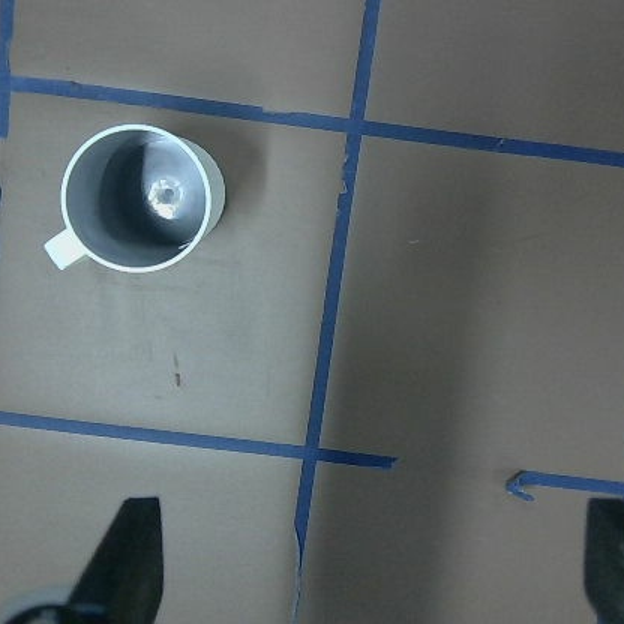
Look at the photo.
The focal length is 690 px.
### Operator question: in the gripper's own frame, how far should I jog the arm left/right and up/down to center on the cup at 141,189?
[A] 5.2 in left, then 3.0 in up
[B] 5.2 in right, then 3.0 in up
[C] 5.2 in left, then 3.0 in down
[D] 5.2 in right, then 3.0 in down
A

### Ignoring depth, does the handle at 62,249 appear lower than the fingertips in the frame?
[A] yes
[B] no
B

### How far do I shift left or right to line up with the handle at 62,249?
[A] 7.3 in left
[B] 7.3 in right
A

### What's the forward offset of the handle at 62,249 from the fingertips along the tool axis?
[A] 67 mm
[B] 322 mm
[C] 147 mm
B

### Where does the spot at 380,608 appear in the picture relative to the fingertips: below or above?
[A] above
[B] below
B

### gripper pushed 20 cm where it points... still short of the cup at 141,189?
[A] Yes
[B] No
A

